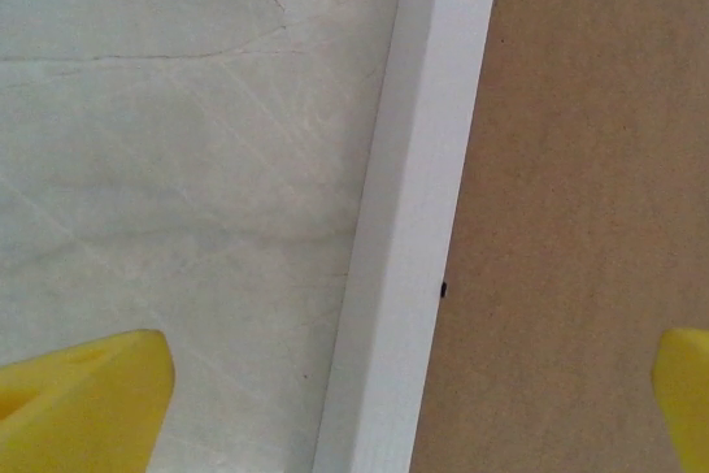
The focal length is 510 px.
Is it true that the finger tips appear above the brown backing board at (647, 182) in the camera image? no
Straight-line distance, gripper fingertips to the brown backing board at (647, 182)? 13.8 centimeters
